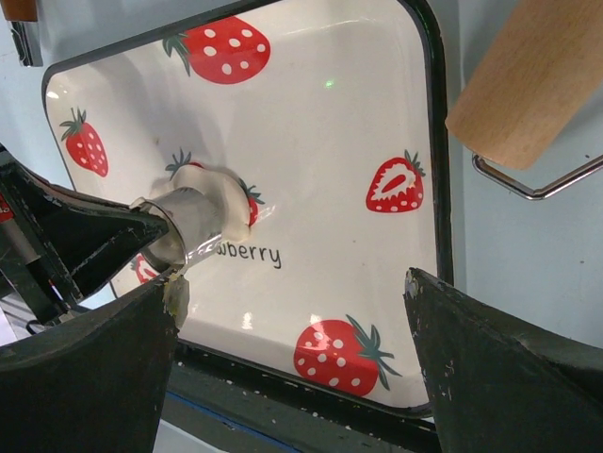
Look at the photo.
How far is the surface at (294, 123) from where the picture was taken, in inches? 9.6 inches.
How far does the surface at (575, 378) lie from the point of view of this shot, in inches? 2.3 inches.
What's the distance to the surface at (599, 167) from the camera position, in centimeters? 15.6 centimeters.
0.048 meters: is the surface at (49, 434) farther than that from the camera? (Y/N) Y.
